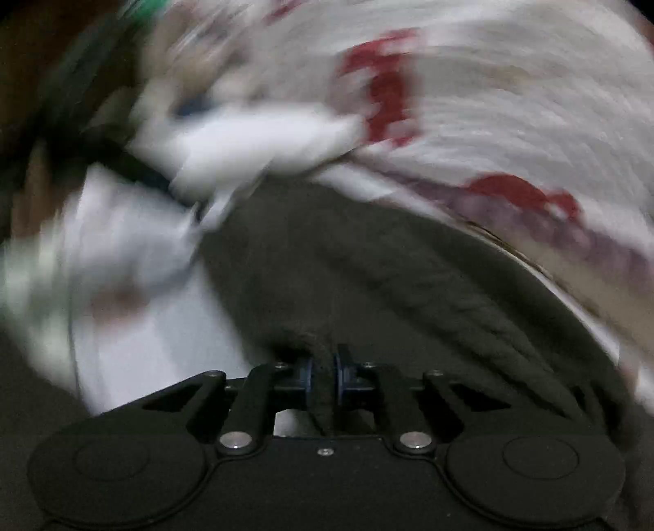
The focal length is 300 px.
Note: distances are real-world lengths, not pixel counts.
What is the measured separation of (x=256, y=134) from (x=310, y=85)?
23.9 centimetres

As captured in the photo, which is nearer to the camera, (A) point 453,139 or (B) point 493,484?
(B) point 493,484

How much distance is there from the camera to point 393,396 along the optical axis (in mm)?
77

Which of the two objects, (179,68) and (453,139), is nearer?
(453,139)

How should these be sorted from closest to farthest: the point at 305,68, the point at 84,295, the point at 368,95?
1. the point at 84,295
2. the point at 368,95
3. the point at 305,68

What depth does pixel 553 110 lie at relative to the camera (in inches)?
10.53

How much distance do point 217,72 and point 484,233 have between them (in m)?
0.76

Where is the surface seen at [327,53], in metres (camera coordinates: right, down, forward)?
(0.005, -0.487, 0.508)

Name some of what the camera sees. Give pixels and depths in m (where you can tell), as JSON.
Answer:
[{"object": "olive garment", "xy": [368, 278]}, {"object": "quilt", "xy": [511, 102], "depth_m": 0.309}]

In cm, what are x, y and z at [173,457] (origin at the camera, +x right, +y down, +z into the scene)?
(-3.1, 3.5, 5.0)

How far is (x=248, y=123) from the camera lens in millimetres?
503

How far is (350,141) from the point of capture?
1.772ft

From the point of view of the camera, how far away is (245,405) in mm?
72

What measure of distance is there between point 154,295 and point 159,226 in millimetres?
133

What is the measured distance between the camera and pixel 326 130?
1.690ft

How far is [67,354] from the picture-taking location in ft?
0.62

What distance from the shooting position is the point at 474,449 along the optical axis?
0.05 metres

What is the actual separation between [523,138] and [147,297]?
490 millimetres
